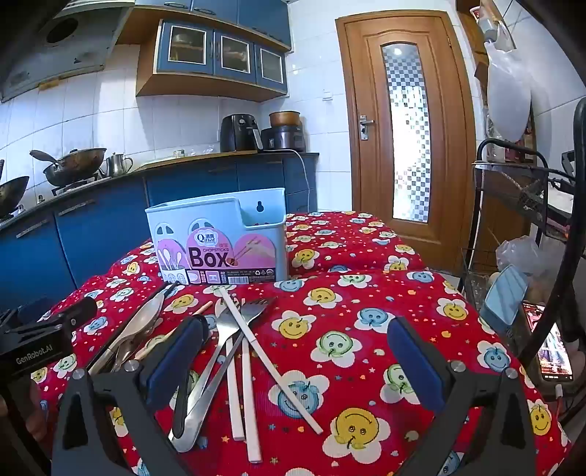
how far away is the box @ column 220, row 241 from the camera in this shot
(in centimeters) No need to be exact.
26 cm
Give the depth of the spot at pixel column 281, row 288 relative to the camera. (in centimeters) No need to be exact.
26 cm
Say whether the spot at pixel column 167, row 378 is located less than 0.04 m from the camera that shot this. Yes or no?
no
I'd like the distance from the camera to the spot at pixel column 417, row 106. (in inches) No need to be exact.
41 in
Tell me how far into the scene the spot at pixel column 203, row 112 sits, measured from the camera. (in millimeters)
1244 mm
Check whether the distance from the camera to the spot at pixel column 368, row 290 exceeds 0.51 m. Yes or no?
no
